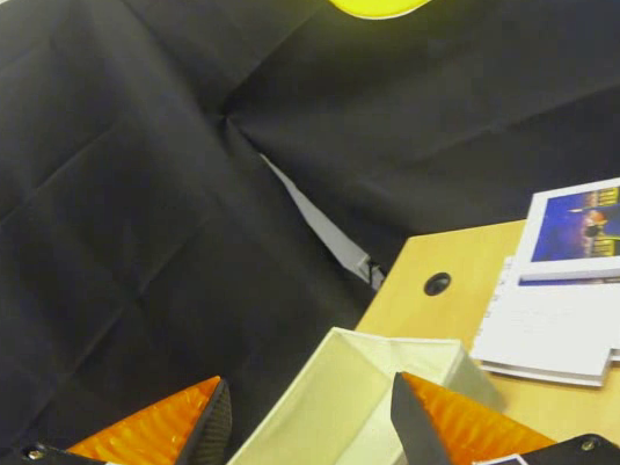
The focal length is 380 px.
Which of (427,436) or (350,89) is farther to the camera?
(350,89)

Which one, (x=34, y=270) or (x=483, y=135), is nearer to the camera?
(x=483, y=135)

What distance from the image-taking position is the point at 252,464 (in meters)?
0.358

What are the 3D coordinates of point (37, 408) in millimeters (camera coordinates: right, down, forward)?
(-683, 508, 670)

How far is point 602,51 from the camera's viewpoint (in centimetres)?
34.6

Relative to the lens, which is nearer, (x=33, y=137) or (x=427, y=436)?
(x=427, y=436)

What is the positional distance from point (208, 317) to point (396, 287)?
1.650ft

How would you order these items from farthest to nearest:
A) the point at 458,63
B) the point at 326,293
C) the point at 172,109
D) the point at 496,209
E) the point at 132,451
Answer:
1. the point at 326,293
2. the point at 172,109
3. the point at 496,209
4. the point at 458,63
5. the point at 132,451

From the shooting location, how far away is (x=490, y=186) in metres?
0.658

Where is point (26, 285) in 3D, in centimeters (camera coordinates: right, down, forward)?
(-69.6, 15.1, 73.7)

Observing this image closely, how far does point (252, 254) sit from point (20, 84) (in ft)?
3.019

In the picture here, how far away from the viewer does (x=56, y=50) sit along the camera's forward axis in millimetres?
841

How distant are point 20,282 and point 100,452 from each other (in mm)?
929

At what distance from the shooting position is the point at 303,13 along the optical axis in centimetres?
62.2

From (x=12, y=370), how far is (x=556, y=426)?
1.078 metres

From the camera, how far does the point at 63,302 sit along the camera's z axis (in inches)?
30.69

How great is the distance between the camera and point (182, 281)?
36.84 inches

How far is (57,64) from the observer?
2.769ft

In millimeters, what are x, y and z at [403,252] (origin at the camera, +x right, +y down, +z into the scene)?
(207, 50, 821)

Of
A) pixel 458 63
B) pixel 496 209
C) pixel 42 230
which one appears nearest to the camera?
pixel 458 63

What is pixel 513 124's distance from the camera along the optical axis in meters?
0.540

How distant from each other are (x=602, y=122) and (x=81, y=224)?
1109 mm

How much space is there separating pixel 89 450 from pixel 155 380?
92.1cm
